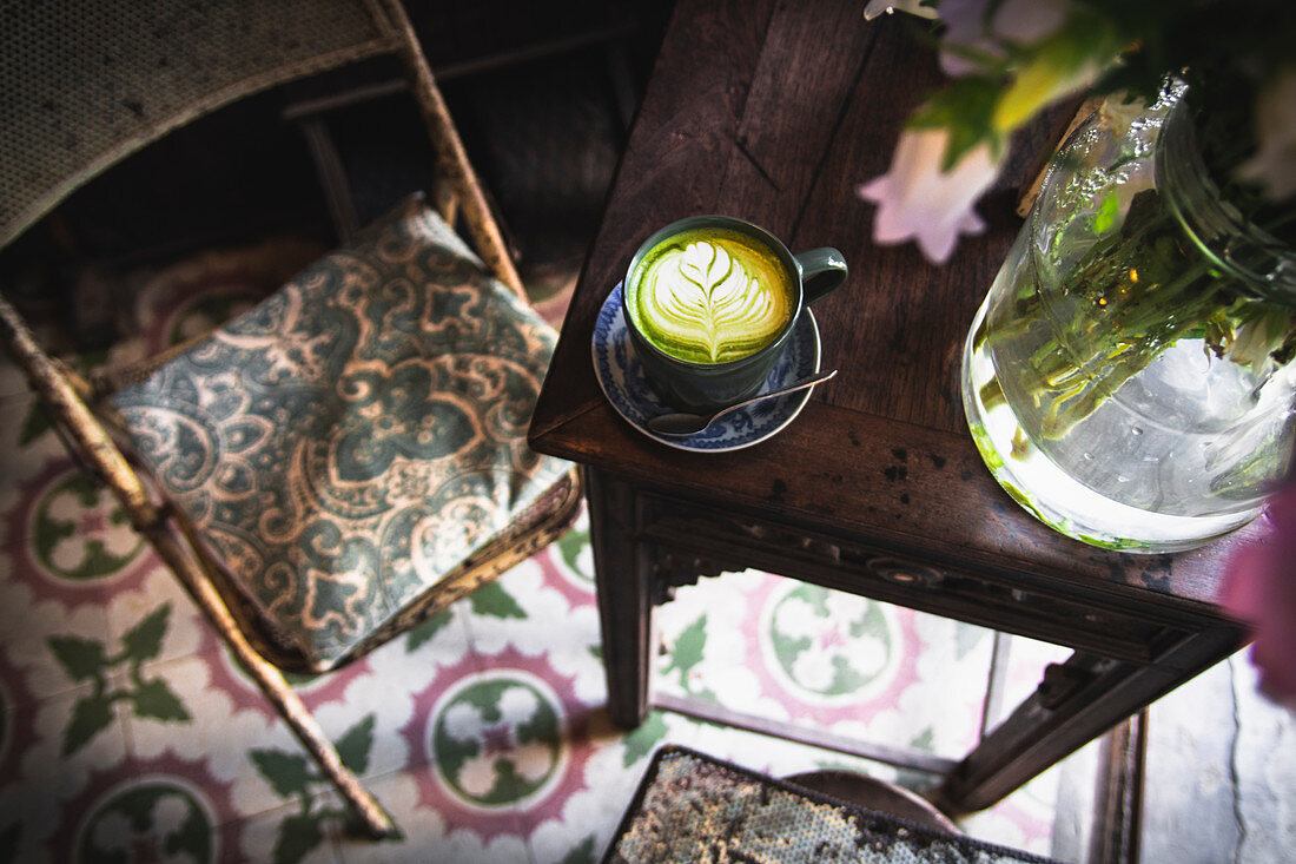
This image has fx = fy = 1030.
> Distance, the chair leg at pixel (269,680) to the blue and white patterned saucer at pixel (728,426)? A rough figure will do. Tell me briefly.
Best guess: 0.56 m.
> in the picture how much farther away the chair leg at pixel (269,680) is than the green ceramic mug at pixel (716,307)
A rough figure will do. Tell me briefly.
That's about 0.34 m.
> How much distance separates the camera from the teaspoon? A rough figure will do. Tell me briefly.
0.62 m, roughly.
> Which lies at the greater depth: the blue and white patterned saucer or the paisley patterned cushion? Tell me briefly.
The paisley patterned cushion, by depth.
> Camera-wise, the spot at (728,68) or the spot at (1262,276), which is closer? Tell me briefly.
That would be the spot at (1262,276).
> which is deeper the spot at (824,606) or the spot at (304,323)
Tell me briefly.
The spot at (824,606) is more distant.
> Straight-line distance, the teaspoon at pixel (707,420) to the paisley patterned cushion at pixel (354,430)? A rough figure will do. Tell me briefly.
My estimate is 0.44 m.
